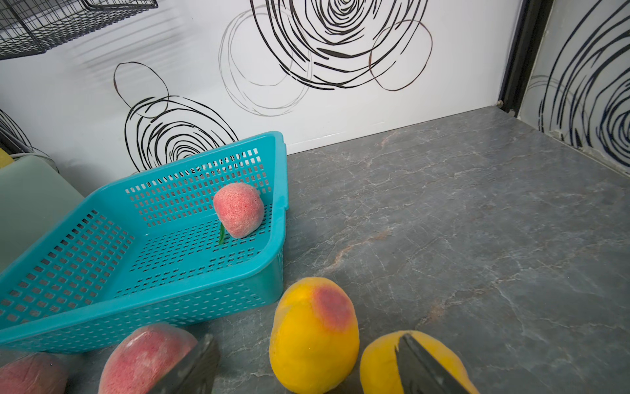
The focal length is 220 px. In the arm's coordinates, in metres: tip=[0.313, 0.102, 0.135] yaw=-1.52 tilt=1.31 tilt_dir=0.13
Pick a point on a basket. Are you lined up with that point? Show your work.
Basket: pixel (132, 264)
Where the gripper would land if it went straight down: (350, 375)
Error right in the picture ≈ -0.358 m
Error up in the picture ≈ 0.168 m
Picture right, in the arm's axes = (cos(yaw), sin(yaw)) = (cos(-1.52), sin(-1.52)) = (0.051, -0.999)
Picture up, in the arm's axes = (-sin(yaw), cos(yaw)) = (0.999, 0.051)
Move = error right * picture right + error up * picture up = -0.358 * (0.051, -0.999) + 0.168 * (0.999, 0.051) = (0.150, 0.366) m
Goal = tip + move = (0.313, 0.102) + (0.150, 0.366) = (0.463, 0.468) m
Distance to move = sqrt(0.150^2 + 0.366^2) = 0.396 m
Lined up (within 0.02 m)? 0.396 >= 0.02, so no
